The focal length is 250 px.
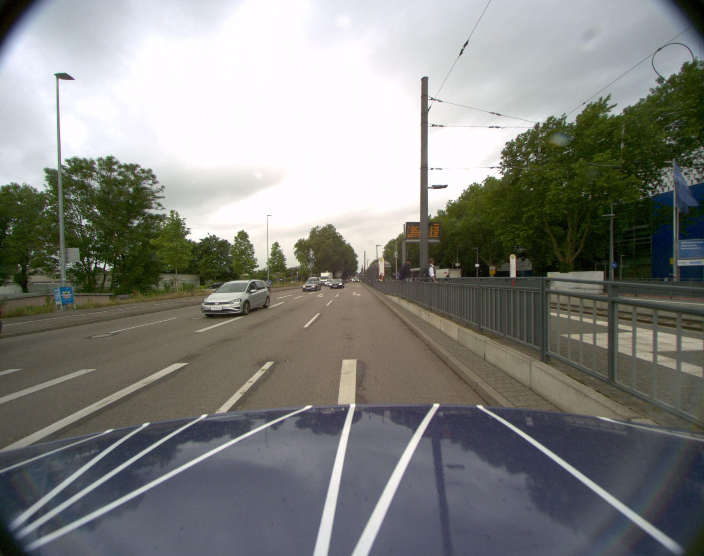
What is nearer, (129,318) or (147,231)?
(129,318)

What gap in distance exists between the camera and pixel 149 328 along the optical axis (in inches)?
359

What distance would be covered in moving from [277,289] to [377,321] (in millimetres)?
31210

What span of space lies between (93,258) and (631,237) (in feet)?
302

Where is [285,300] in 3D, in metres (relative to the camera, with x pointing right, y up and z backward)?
(-5.22, -1.52, -18.99)

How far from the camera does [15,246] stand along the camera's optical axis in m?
24.6

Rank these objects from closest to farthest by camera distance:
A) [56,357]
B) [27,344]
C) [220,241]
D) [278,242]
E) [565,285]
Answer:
[56,357] → [27,344] → [565,285] → [278,242] → [220,241]

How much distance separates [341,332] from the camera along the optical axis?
289 inches

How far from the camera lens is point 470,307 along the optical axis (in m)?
4.50

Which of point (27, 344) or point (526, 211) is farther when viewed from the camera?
point (526, 211)

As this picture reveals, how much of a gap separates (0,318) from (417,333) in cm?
985

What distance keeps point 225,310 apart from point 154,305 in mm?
10537

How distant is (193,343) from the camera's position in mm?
6639

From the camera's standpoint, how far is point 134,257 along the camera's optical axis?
3125cm

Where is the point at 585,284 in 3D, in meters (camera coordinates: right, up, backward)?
(14.61, -0.25, -15.53)

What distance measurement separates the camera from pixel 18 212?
26741 mm

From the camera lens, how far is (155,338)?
24.4 feet

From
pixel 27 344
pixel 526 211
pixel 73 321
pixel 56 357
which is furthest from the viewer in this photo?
pixel 526 211

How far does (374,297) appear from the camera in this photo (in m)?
18.0

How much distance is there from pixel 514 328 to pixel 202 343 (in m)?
7.18

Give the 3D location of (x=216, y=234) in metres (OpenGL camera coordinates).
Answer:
(-41.68, 13.99, -75.31)

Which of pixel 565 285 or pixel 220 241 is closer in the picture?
pixel 565 285

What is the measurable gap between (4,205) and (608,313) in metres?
48.1
